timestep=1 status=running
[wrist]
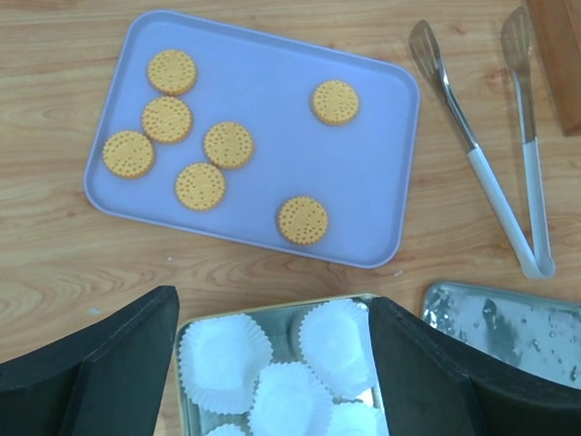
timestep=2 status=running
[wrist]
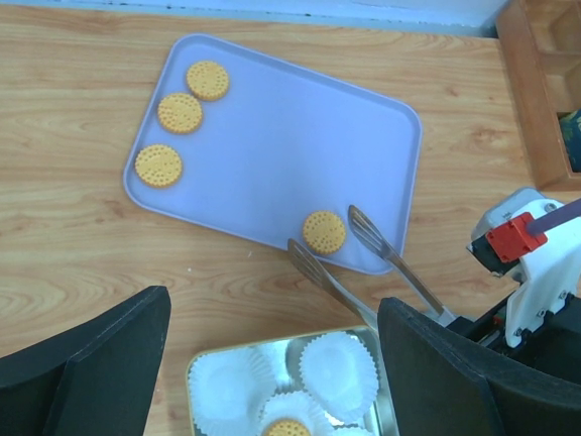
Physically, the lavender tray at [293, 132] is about 31.5 centimetres in length.
